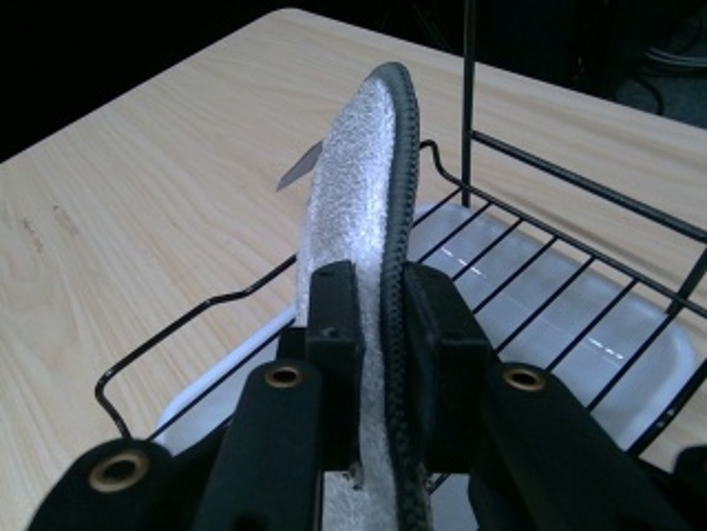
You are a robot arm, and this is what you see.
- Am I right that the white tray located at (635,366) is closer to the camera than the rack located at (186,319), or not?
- Yes.
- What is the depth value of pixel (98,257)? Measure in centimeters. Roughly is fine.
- About 31 cm.
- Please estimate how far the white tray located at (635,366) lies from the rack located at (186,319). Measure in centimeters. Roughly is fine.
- About 21 cm.
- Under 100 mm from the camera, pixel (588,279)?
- No.
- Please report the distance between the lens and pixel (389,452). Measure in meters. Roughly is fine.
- About 0.08 m.
